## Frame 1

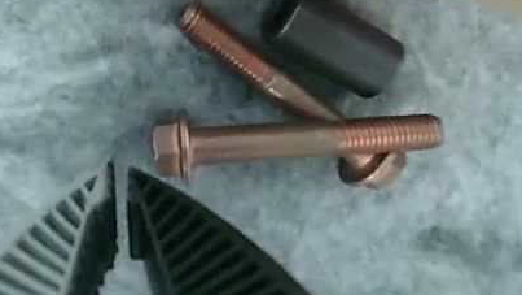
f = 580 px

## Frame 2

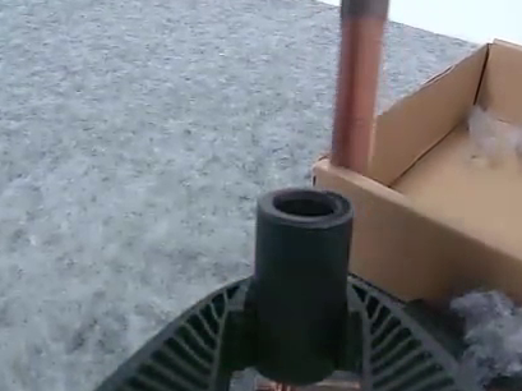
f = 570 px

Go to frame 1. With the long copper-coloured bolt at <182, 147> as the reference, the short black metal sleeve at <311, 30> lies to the right in the picture.
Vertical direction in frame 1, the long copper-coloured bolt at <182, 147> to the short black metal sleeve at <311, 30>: up.
